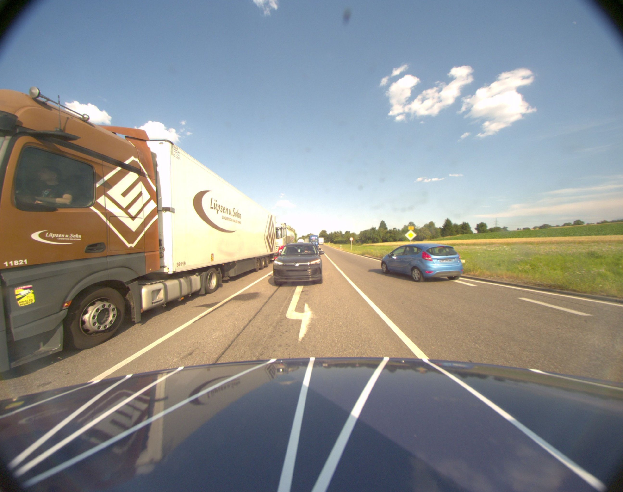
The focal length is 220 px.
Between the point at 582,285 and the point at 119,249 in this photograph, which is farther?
the point at 582,285

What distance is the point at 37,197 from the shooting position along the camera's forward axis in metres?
3.07

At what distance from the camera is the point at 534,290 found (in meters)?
6.58

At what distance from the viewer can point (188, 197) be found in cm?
581

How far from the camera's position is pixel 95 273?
11.1 ft

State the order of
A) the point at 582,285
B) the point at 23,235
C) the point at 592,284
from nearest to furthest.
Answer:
the point at 23,235
the point at 582,285
the point at 592,284

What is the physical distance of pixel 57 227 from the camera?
2.91m

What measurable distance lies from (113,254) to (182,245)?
1859 mm

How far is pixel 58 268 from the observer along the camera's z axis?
292 centimetres

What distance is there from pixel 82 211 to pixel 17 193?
238 cm

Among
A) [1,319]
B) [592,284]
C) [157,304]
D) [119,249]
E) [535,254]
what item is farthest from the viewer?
[535,254]

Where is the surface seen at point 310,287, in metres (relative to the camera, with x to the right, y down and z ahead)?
(-0.09, 1.49, 8.45)

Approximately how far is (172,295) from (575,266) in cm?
1452

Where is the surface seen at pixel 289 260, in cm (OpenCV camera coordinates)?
(-89, 46, 822)

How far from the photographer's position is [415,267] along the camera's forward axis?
26.2 ft

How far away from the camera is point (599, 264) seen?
28.0ft

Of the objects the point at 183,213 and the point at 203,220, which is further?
the point at 203,220

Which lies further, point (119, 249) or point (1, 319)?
point (119, 249)

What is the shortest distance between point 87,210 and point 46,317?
5.08 feet

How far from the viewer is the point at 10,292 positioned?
2.45 m

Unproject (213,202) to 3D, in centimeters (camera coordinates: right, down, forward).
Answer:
(-328, -151, 719)

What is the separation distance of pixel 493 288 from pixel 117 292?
1018 cm

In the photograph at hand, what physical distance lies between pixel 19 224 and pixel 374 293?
730 centimetres
